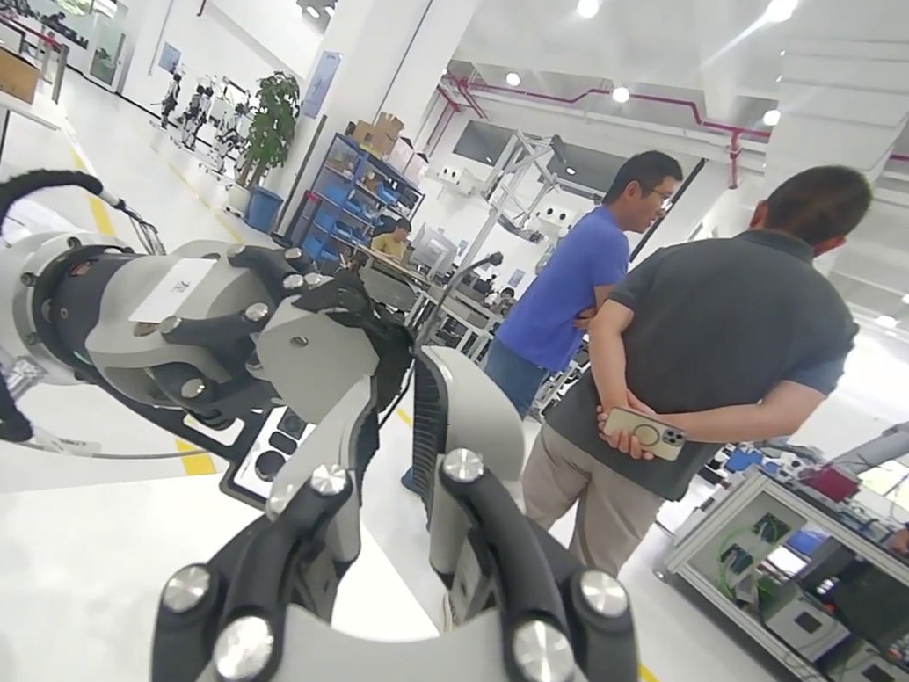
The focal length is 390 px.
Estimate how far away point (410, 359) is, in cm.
13.8
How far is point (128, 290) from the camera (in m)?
0.162
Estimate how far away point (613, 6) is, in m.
4.089
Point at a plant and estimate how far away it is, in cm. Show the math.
Position in the image: (279, 93)
Opposite edges: (251, 127), (293, 136)
Size in pixels = √((293 - 251)² + (136 - 127)²) = 43 px
Real size ≈ 52.6 cm
Depth = focal length × real size / size in pixels = 390 × 52.6 / 43 = 477.1 cm
